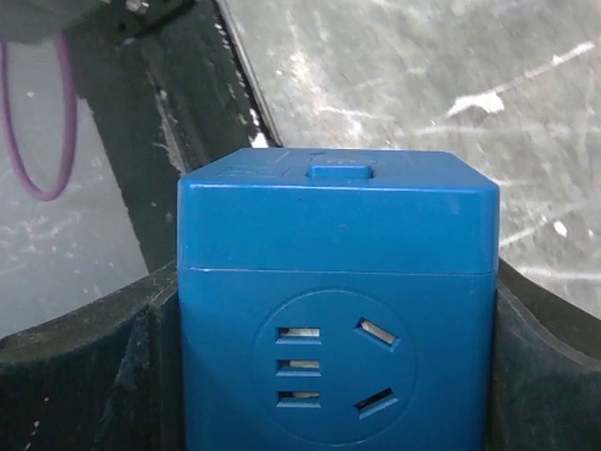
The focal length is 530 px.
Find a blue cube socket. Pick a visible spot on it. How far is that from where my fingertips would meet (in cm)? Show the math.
Where the fingertips would meet: pixel (345, 242), depth ≈ 14.9 cm
Blue cube socket: pixel (336, 240), depth ≈ 9.3 cm
Forward = object depth − fingertip depth = 9.3 − 14.9 = -5.6 cm
Right of the fingertips ≈ 0.1 cm
Down from the fingertips ≈ -0.7 cm
Distance = √(forward² + right² + down²) = √((-5.6)² + 0.1² + (-0.7)²) = 5.6 cm
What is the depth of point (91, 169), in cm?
38.4
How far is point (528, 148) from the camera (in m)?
0.296
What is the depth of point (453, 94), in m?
0.309
